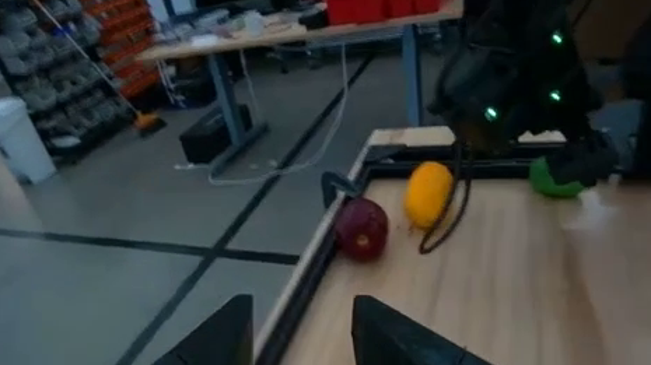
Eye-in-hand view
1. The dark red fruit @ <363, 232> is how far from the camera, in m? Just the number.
0.528
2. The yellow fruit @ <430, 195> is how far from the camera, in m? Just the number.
0.565
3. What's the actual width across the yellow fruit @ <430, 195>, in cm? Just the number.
5.1
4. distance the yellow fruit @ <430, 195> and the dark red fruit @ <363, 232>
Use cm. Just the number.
11.0
